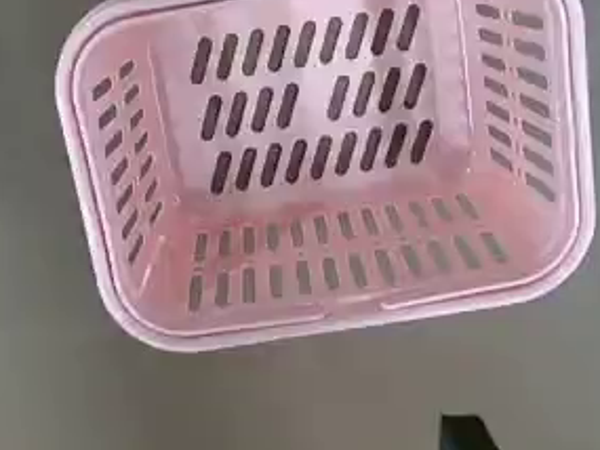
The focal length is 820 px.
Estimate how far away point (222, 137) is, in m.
0.585
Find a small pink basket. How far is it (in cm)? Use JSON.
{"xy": [337, 146], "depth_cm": 58.7}
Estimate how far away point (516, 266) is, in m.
0.468
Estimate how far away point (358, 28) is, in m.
0.566
